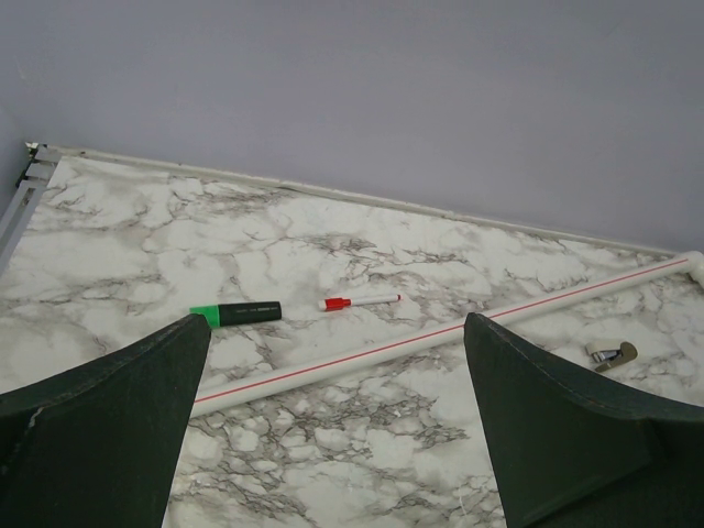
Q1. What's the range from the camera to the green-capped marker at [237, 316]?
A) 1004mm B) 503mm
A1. B) 503mm

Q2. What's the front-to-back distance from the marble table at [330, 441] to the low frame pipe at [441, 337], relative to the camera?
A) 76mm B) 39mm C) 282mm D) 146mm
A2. A) 76mm

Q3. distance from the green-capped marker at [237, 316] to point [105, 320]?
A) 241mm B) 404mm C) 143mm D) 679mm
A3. C) 143mm

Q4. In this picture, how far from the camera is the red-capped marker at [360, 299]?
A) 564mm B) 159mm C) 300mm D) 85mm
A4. A) 564mm

